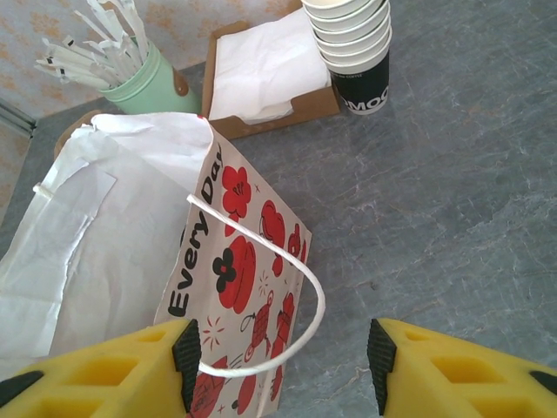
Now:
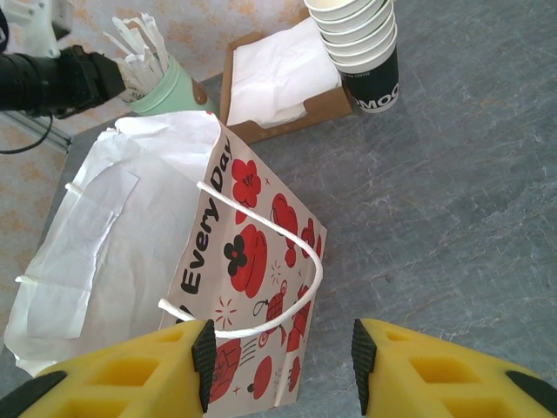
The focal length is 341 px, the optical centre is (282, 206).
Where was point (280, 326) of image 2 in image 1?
[265, 338]
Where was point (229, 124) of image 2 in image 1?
[211, 118]
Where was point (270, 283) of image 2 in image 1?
[257, 295]
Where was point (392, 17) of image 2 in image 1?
[387, 20]
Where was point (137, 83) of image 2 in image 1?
[112, 71]
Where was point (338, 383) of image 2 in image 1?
[321, 391]
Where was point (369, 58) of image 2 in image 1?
[362, 60]
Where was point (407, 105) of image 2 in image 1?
[396, 109]
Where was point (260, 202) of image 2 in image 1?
[250, 211]
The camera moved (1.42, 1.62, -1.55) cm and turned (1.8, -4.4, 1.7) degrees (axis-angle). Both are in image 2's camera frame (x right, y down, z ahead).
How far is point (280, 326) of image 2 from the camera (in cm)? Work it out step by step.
In image 1: (265, 338)
Lens distortion: small
With the camera's turn undone = (265, 338) rotated by (-1.8, 4.4, -1.7) degrees = (295, 350)
Disparity in y = 350 − 326 = 24 px
Pixels from centre = 350 − 206 = 144 px
Depth = (focal length × move down − pixels from centre × move ahead) ÷ disparity = (341 × 1.62 − 144 × (-1.55)) ÷ 24 = (552.42 − (-223.2)) ÷ 24 = 775.62 ÷ 24 = 32.3 cm
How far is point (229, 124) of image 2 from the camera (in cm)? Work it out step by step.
In image 1: (211, 118)
Lens distortion: small
With the camera's turn undone = (211, 118) rotated by (-1.8, 4.4, -1.7) degrees = (236, 132)
Disparity in y = 132 − 124 = 8 px, too small to triangulate
Estimated depth ≈ 56.3 cm
